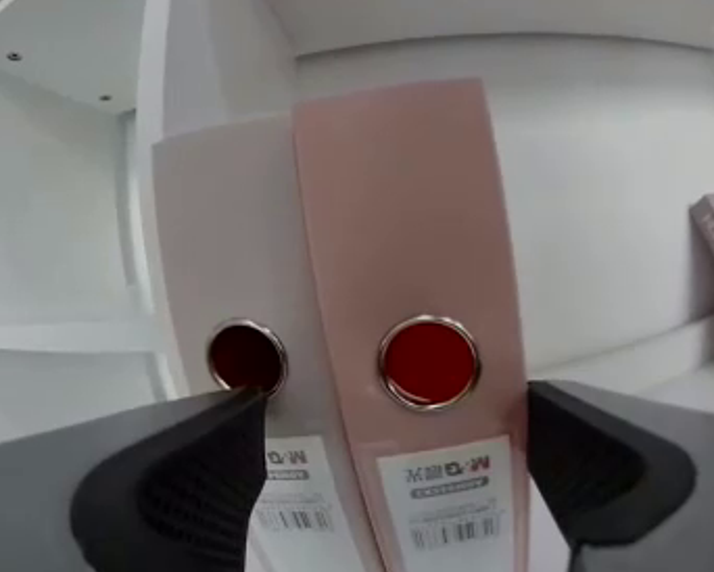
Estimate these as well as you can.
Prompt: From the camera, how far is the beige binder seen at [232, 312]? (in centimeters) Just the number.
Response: 10.5

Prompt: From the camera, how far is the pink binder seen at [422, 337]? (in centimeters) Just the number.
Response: 9.9

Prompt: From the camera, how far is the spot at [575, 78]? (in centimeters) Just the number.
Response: 28.5

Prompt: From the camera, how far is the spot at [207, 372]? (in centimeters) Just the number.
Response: 11.2

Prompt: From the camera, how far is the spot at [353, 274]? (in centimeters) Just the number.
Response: 9.4

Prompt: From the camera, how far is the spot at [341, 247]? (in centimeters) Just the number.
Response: 9.3

